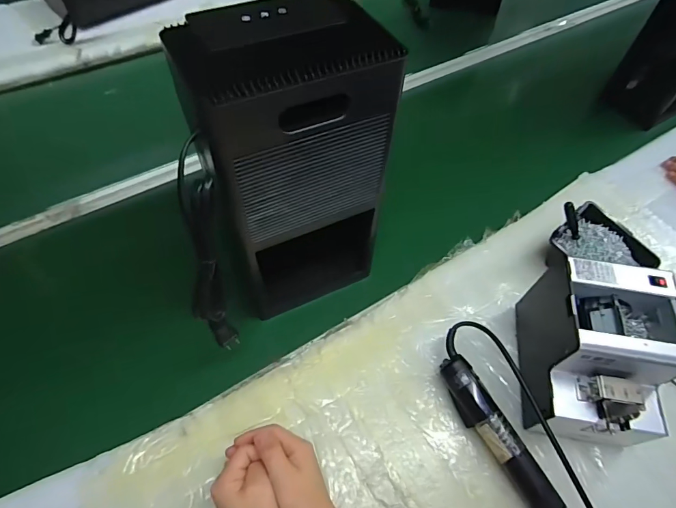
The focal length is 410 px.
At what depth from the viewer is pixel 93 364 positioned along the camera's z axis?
677 mm

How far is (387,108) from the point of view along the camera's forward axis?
408mm

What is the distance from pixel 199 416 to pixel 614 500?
1.658 feet

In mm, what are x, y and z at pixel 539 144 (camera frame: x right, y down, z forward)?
(419, -225, 864)

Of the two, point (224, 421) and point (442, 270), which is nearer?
point (224, 421)

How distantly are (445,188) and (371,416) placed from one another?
68.1 centimetres

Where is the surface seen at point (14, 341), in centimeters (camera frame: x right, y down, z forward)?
(-49.2, 13.5, 61.0)

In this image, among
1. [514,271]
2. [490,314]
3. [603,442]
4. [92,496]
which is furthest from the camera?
[514,271]

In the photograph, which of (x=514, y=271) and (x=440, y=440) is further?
(x=514, y=271)

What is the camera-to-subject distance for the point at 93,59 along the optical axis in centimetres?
95.7

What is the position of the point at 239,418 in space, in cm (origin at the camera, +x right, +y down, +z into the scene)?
(-12.2, 20.5, 48.7)

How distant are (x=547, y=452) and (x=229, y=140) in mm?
501

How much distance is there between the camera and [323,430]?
0.486 meters

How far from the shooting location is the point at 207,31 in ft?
1.246

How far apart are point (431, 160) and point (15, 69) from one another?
0.975 m

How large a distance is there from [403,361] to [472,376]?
0.091 meters

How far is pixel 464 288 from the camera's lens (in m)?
0.623

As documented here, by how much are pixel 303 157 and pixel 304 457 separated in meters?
0.304

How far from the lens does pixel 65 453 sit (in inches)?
24.45

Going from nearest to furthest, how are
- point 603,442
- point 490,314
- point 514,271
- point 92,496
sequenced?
point 92,496 → point 603,442 → point 490,314 → point 514,271

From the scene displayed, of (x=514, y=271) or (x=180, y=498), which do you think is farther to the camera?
(x=514, y=271)

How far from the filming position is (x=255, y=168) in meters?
0.384

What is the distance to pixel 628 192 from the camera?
2.536ft
